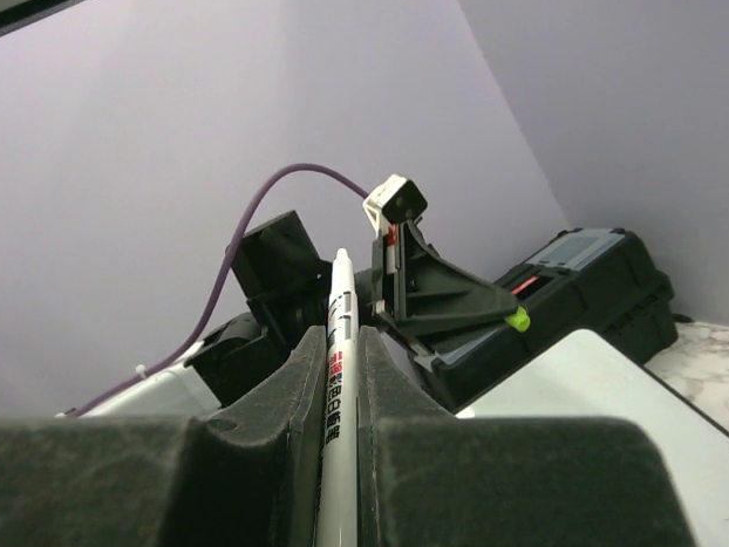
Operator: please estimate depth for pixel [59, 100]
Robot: 67.1 centimetres
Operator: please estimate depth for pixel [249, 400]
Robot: 8.8 centimetres
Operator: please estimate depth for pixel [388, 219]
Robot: 41.4 centimetres
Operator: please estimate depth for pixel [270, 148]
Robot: 75.6 centimetres
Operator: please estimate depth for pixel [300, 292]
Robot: 39.8 centimetres
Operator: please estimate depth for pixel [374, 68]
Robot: 79.4 centimetres
